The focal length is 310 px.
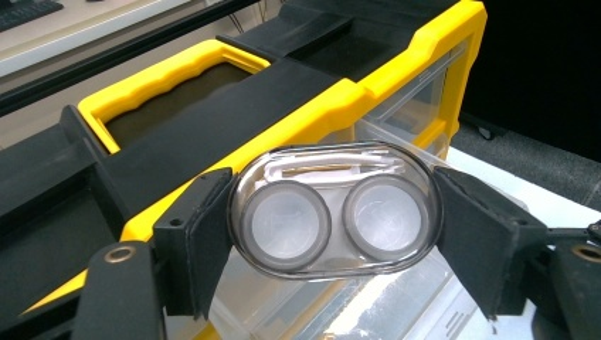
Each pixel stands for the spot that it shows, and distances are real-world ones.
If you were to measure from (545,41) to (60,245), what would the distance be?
1.332 meters

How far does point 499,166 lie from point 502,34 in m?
0.559

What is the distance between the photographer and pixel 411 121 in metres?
0.242

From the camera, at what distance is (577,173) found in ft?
4.086

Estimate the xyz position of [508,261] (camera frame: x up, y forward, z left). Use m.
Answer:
(-0.020, 0.065, -0.045)

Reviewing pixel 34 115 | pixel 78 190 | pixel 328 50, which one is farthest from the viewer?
pixel 34 115

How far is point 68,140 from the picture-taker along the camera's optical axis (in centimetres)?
17.9

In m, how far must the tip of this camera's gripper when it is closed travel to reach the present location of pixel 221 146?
0.058

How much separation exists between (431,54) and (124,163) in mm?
182

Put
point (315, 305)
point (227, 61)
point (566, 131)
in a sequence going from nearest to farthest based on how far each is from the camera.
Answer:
1. point (227, 61)
2. point (315, 305)
3. point (566, 131)

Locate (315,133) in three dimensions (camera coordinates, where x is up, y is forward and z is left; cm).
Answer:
(1.8, 15.3, -0.8)

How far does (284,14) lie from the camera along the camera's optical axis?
257 millimetres

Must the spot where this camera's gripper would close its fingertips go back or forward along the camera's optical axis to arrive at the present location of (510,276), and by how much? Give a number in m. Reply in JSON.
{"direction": "back", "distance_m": 0.047}

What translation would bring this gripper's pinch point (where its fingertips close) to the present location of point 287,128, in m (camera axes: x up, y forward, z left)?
(0.026, 0.032, 0.016)

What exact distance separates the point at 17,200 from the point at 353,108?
16.4 cm

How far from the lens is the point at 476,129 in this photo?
1489 millimetres

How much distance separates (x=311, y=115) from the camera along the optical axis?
0.150 meters

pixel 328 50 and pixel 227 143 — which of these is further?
pixel 328 50

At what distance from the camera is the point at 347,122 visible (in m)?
0.162

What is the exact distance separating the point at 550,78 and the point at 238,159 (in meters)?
1.326

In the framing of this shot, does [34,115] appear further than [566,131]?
No

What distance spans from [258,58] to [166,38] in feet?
3.022

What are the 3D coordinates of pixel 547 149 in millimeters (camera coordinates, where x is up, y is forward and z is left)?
(88, 1347, -1102)

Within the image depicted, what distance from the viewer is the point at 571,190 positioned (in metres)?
1.203

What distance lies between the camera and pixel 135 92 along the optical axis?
205 millimetres

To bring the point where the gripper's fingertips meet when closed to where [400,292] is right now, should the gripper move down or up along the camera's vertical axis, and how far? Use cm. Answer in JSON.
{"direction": "down", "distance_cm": 14.9}
